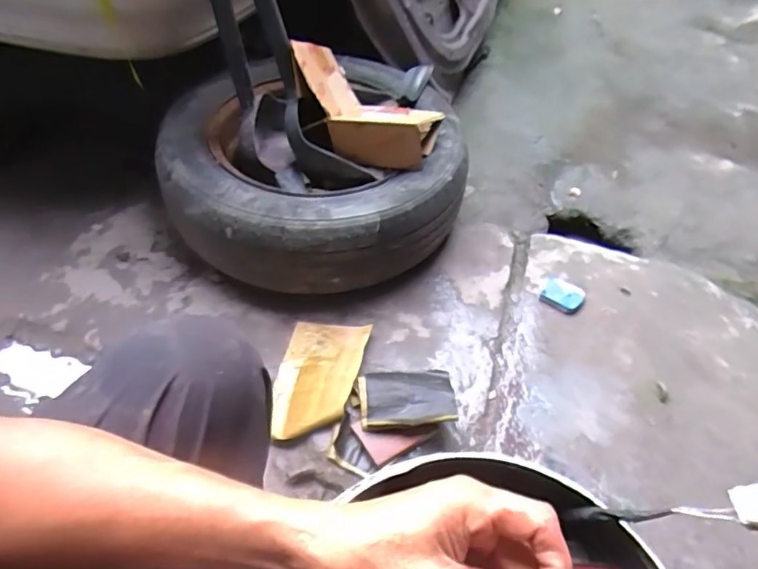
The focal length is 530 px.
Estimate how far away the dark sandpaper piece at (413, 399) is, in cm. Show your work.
Edge pixels: (359, 399), (454, 395)
Real size ≈ 14.7 cm
Size in pixels = √((454 − 359)² + (399 − 395)²) = 95 px
Depth = focal length × real size / size in pixels = 530 × 14.7 / 95 = 82.0 cm
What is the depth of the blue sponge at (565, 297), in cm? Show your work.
Edge pixels: (544, 286), (582, 304)
Real size ≈ 8.0 cm
Size in pixels = √((582 − 544)² + (304 − 286)²) = 42 px
Depth = focal length × real size / size in pixels = 530 × 8.0 / 42 = 101.0 cm
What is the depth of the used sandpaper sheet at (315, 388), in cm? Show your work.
Edge pixels: (328, 324), (289, 439)
Real size ≈ 19.6 cm
Size in pixels = √((328 − 289)² + (439 − 324)²) = 121 px
Depth = focal length × real size / size in pixels = 530 × 19.6 / 121 = 85.9 cm
